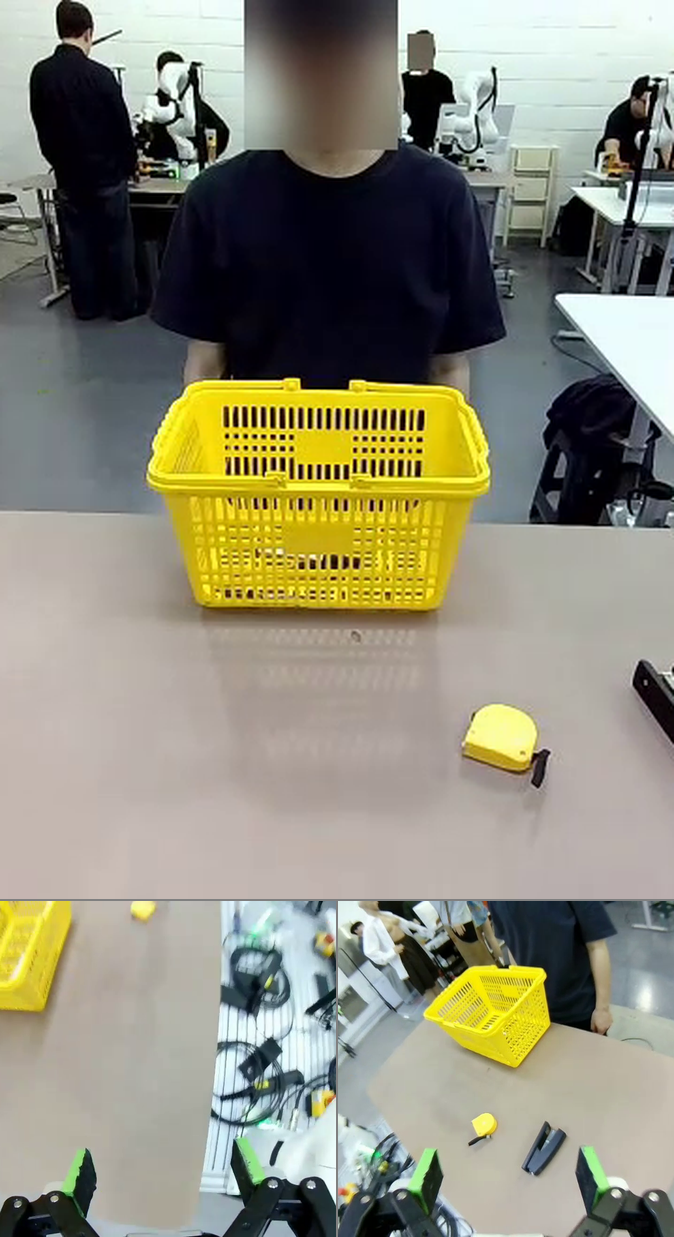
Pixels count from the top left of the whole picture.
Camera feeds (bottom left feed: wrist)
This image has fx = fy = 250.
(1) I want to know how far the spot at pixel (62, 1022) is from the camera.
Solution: I'd say 0.513 m.
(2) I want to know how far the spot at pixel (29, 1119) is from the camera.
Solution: I'd say 0.470 m.
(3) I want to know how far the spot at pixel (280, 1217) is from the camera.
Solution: I'd say 0.091 m.
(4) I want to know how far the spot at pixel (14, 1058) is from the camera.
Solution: I'd say 0.488 m.
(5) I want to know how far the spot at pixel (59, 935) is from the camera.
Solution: I'd say 0.478 m.
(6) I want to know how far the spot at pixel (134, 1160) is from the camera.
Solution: I'd say 0.481 m.
